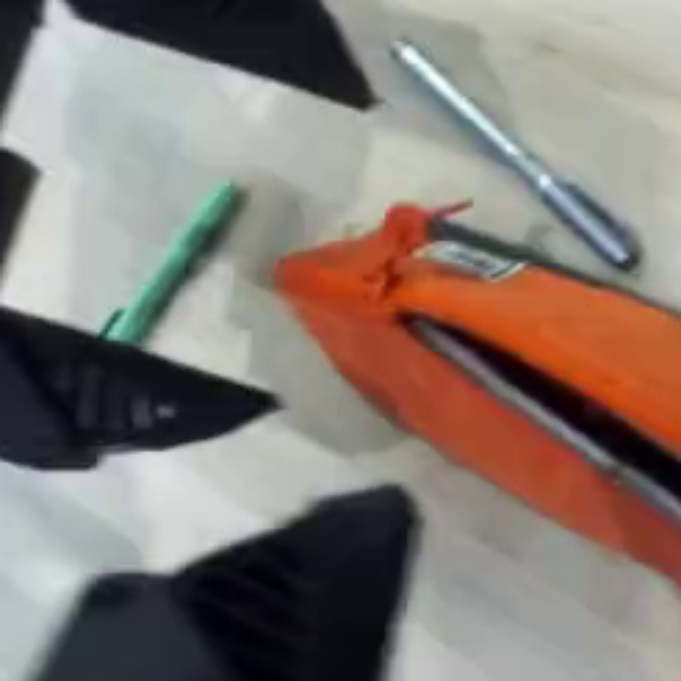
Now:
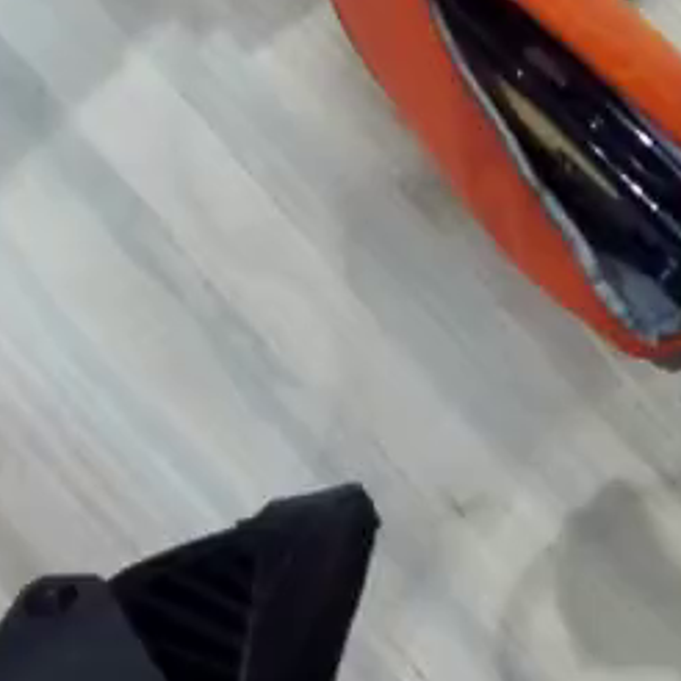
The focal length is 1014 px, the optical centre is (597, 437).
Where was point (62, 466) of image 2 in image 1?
out of view
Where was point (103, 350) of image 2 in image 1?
out of view
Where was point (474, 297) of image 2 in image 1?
[580, 619]
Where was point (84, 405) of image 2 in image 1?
out of view
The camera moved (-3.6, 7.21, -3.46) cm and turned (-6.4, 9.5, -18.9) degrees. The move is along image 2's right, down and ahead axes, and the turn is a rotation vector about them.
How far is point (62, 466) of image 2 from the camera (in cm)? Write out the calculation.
Match in image 1: out of view, so can't triangulate
Depth by eye ≈ 47.1 cm
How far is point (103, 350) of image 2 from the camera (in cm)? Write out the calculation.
Match in image 1: out of view, so can't triangulate
Depth by eye ≈ 46.7 cm
